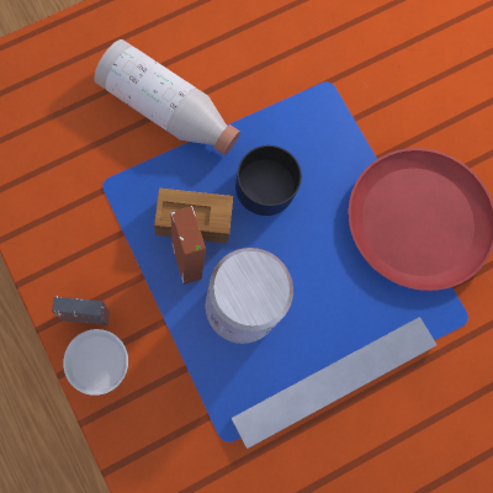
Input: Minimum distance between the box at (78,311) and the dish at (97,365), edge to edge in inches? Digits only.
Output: 0.3
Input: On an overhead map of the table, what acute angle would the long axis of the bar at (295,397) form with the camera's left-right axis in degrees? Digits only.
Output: 28
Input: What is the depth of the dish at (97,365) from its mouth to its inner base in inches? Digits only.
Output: 0.6
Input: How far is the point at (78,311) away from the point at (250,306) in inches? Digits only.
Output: 6.4
